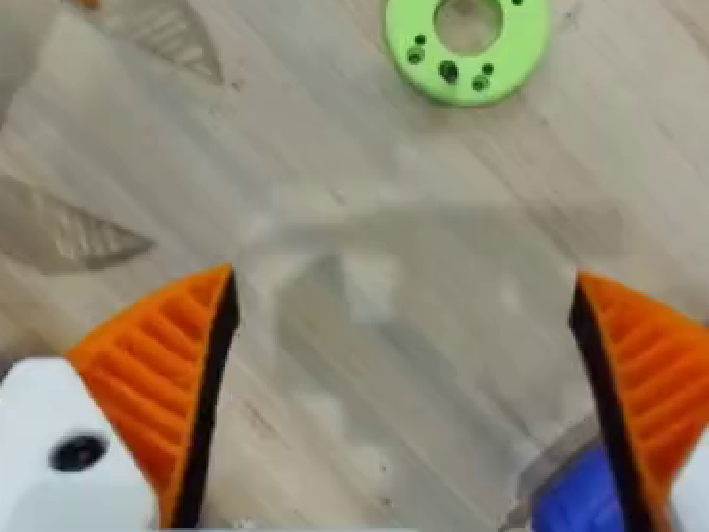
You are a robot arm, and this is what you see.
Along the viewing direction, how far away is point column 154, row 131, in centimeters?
40
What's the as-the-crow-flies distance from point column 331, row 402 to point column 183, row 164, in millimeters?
164
